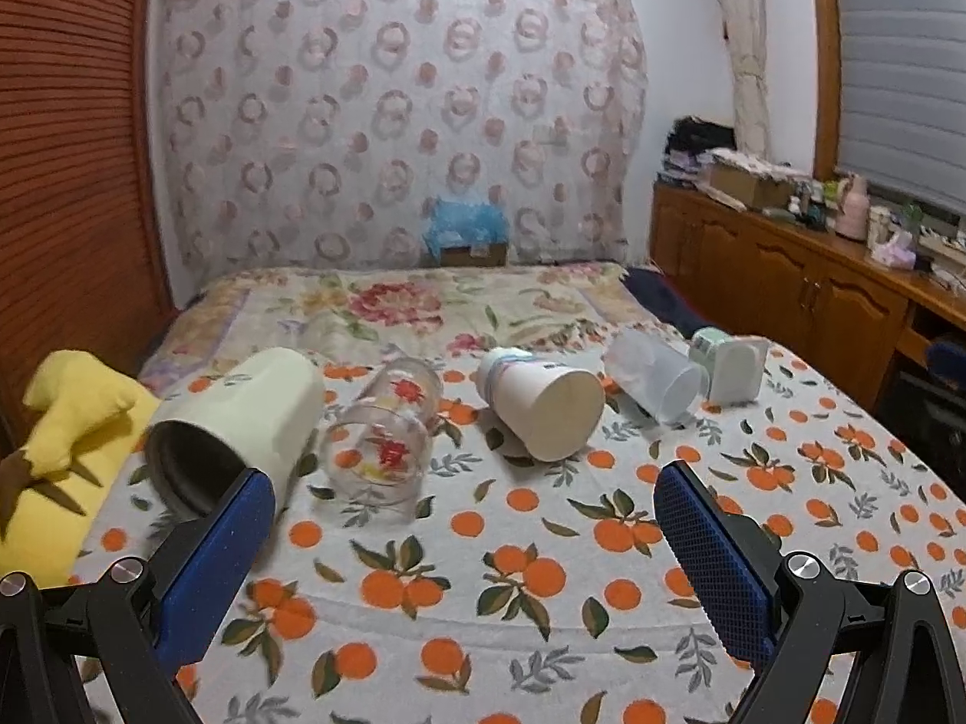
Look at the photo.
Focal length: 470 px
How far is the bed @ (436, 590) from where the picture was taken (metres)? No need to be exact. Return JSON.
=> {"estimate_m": 0.23}
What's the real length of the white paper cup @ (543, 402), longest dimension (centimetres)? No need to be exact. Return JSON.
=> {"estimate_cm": 10}
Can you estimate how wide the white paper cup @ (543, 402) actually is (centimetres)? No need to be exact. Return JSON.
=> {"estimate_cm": 6}
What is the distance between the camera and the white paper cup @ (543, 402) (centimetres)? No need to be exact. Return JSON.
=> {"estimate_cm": 31}
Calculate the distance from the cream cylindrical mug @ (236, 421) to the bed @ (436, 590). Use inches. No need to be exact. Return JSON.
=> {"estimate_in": 6}
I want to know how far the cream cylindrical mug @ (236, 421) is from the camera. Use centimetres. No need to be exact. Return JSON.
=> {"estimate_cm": 24}
